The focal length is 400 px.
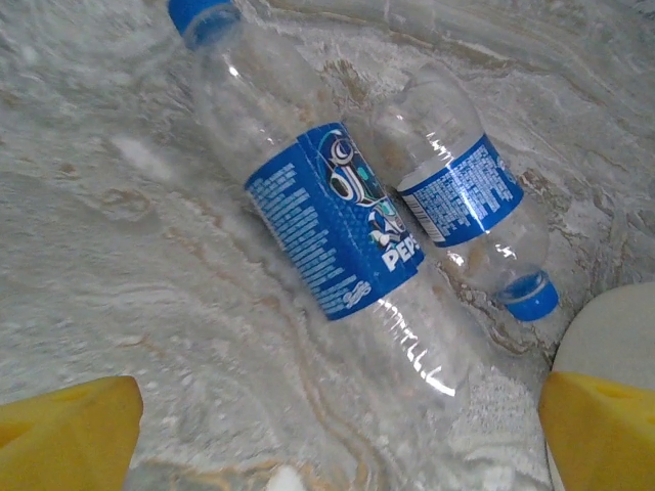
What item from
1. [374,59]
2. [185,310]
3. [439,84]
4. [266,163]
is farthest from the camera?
[374,59]

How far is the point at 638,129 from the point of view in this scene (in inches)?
14.51

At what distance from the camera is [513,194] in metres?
0.213

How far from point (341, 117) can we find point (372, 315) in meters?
0.124

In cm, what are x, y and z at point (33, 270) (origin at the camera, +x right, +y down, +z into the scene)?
(-13.3, 1.1, 17.6)

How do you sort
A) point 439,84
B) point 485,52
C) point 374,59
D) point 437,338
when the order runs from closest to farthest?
point 439,84 < point 437,338 < point 374,59 < point 485,52

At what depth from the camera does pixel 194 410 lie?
18.8 cm

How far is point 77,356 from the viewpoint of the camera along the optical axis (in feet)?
0.576

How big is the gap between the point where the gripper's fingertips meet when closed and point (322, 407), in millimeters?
128

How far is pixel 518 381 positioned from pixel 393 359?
9.4cm

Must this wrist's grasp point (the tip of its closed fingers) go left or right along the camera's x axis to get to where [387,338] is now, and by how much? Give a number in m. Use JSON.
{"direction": "right", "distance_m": 0.030}

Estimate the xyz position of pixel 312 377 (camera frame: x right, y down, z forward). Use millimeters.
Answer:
(-11, 70, 212)

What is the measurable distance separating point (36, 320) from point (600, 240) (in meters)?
0.374

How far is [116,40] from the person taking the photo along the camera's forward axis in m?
0.209

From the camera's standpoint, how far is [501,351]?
0.260 m

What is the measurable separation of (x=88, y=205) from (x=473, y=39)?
0.963 ft

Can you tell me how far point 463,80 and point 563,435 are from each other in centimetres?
27.3

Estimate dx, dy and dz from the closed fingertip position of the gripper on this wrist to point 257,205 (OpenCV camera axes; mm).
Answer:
(-36, -54, 95)

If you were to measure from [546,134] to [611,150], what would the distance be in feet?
0.257

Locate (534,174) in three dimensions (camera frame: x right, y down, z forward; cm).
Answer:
(15.5, -5.5, 30.5)

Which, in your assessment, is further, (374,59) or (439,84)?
(374,59)

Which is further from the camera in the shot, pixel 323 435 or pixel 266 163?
pixel 323 435

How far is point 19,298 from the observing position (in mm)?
172

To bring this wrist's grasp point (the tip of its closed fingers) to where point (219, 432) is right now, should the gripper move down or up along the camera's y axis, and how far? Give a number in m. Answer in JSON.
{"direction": "down", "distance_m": 0.054}

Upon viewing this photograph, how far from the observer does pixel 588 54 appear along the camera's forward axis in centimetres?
36.5

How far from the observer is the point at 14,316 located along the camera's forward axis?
17.0 centimetres

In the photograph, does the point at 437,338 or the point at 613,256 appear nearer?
the point at 437,338
